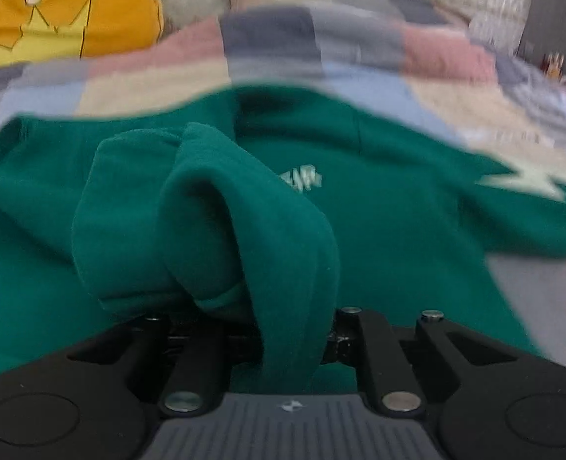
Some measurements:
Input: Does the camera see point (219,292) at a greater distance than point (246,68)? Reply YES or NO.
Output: NO
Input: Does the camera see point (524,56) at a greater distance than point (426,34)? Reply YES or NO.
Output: YES
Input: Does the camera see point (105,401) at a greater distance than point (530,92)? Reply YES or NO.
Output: NO
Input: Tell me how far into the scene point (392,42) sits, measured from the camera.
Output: about 61.1 cm
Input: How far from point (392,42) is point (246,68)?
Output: about 29.2 cm
